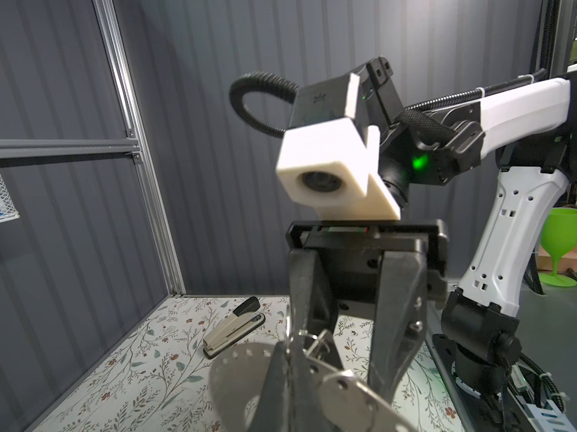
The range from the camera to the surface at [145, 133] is 28.3 in.
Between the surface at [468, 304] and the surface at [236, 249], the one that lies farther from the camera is the surface at [236, 249].
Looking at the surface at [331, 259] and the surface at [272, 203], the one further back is the surface at [272, 203].
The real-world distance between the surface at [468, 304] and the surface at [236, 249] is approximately 23.5 in.
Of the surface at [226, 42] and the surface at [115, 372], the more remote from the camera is the surface at [226, 42].
